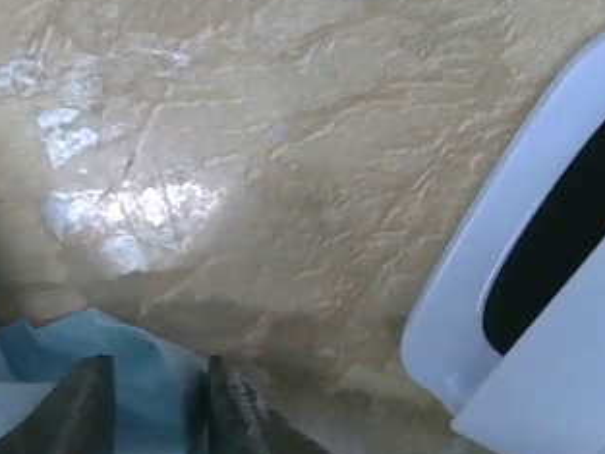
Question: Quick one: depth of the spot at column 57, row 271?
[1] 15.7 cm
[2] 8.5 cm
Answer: [1] 15.7 cm

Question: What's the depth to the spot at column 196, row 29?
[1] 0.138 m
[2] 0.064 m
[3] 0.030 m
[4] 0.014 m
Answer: [1] 0.138 m

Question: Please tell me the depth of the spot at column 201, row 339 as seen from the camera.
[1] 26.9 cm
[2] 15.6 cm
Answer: [2] 15.6 cm

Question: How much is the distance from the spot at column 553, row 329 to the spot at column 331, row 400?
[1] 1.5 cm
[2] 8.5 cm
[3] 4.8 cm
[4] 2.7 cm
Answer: [3] 4.8 cm

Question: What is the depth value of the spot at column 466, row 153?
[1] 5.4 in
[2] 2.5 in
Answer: [1] 5.4 in

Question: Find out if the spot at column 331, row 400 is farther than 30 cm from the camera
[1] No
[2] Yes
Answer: [1] No

